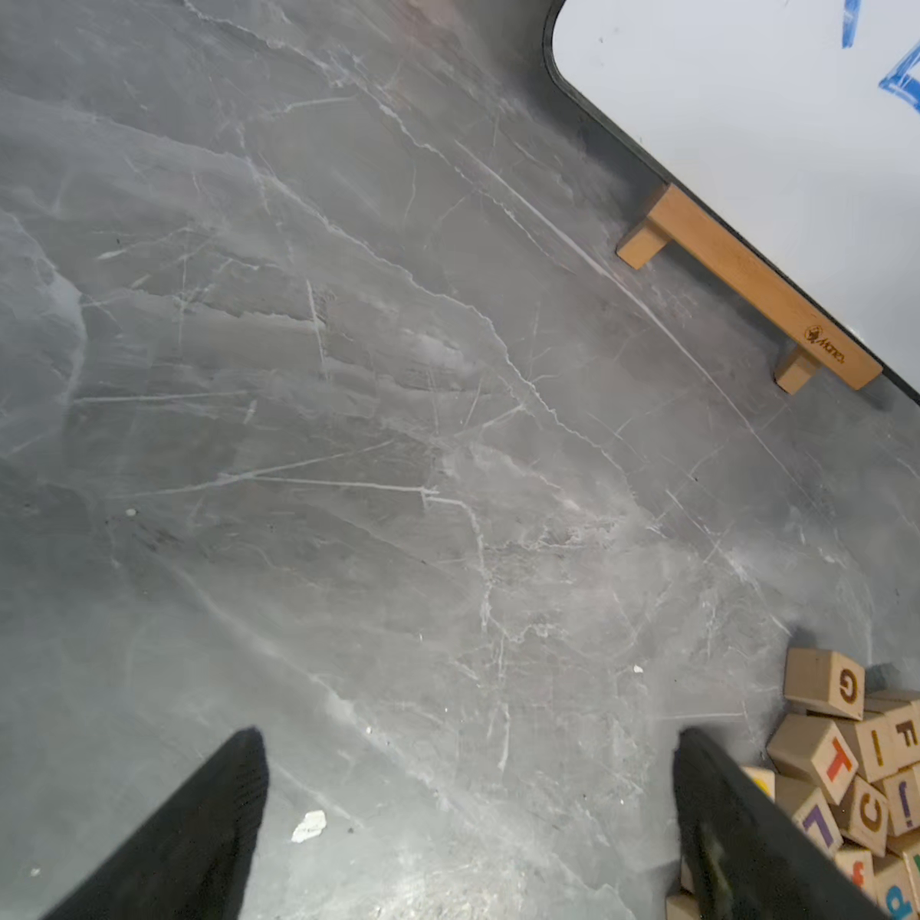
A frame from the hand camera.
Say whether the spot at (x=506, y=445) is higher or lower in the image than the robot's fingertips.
higher
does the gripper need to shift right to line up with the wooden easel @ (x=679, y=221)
yes
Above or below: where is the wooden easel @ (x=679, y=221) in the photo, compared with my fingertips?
above
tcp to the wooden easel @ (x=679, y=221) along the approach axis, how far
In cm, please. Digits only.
28.0
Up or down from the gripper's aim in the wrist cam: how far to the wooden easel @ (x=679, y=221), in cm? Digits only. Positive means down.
-6.9
